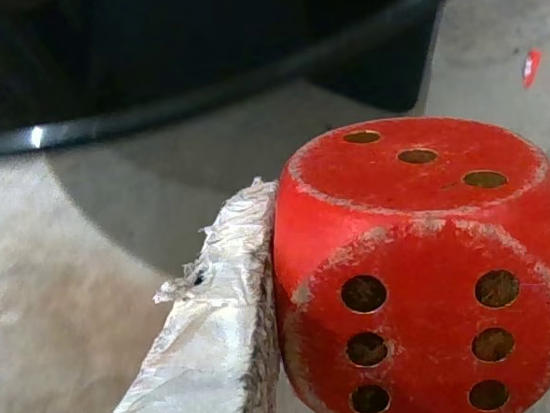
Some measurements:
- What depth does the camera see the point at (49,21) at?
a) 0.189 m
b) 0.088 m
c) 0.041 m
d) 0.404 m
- d) 0.404 m
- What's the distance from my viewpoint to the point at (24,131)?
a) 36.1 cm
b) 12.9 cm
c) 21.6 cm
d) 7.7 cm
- a) 36.1 cm
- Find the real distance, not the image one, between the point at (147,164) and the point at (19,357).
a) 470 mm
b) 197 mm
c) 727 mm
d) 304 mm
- d) 304 mm
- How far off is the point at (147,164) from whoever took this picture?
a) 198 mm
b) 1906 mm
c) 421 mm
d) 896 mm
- d) 896 mm
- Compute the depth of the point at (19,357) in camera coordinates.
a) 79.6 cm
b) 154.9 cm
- a) 79.6 cm
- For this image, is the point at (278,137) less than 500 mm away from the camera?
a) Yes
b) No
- b) No
